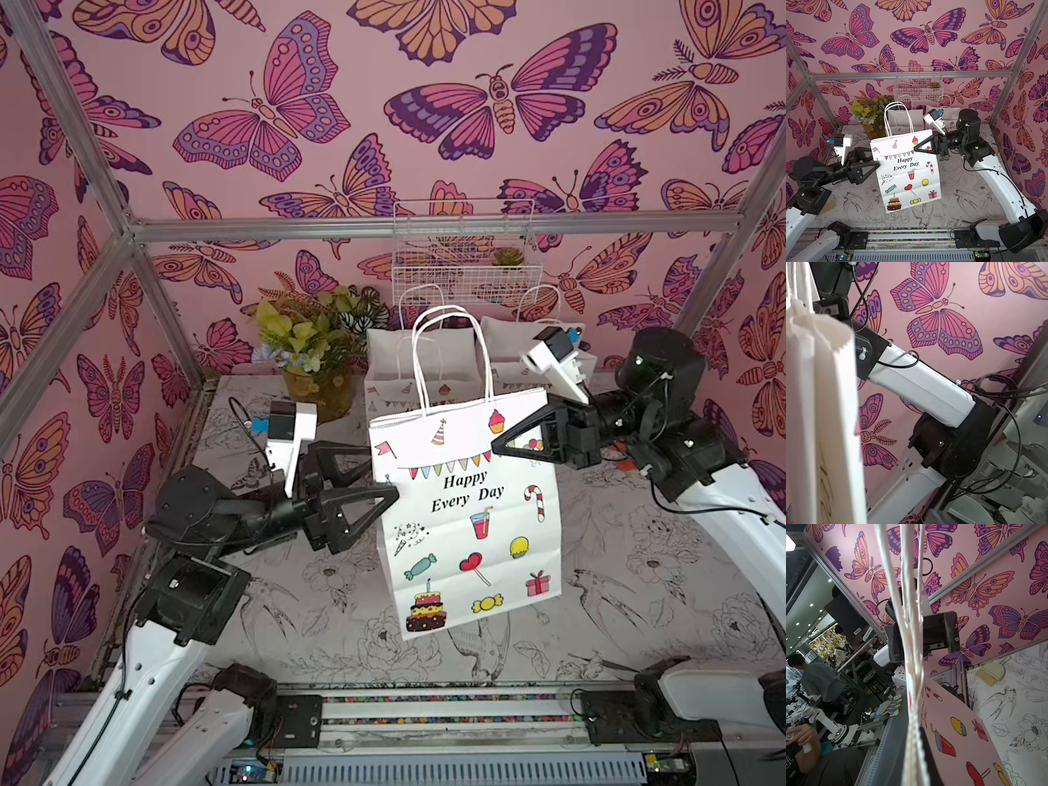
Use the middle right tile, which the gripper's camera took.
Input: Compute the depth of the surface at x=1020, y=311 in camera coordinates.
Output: Roughly 784mm from the viewpoint.
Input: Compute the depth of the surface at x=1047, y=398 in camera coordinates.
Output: Roughly 648mm from the viewpoint.
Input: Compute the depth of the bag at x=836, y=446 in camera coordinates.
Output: Roughly 62mm from the viewpoint.
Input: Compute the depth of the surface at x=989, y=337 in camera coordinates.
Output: Roughly 788mm from the viewpoint.
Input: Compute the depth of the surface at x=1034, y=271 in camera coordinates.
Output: Roughly 764mm from the viewpoint.
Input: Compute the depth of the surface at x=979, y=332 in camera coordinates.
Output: Roughly 782mm from the viewpoint.
